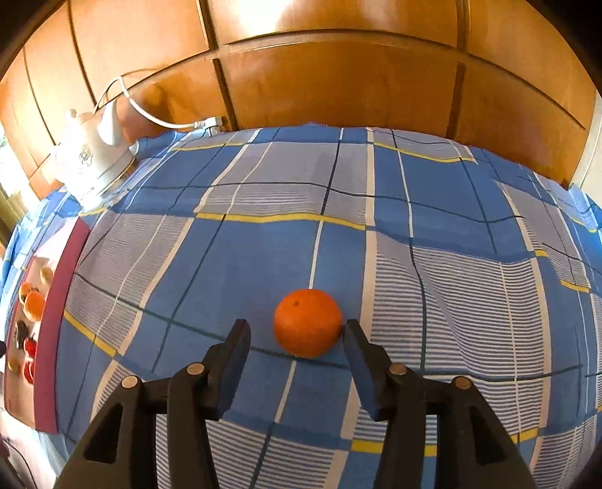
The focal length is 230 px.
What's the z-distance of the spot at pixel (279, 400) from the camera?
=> About 11.5 centimetres.
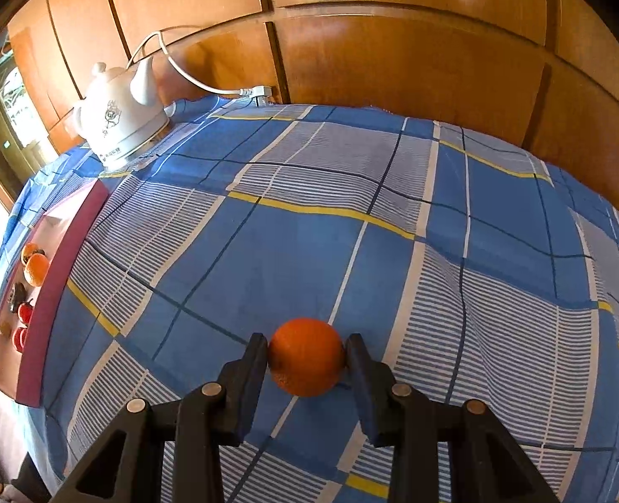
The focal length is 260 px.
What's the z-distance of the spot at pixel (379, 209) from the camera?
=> About 18.5 centimetres.
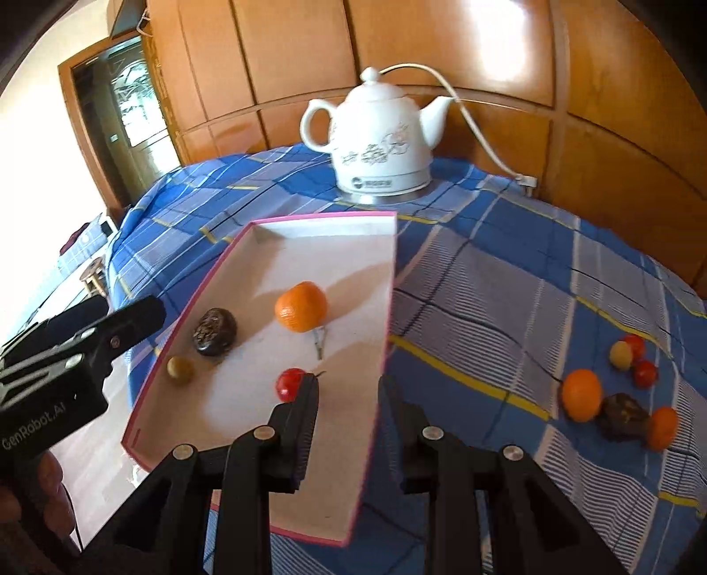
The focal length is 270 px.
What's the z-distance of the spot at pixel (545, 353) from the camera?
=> About 17.9 centimetres.
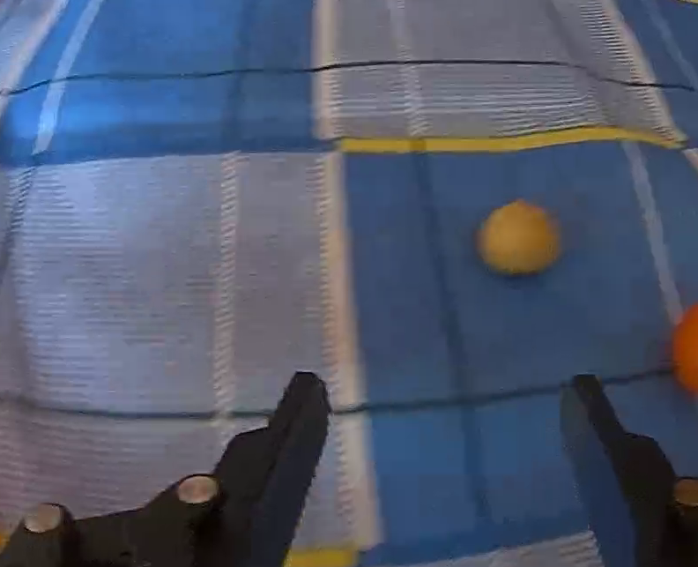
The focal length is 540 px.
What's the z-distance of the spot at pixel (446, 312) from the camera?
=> About 18.6 centimetres.
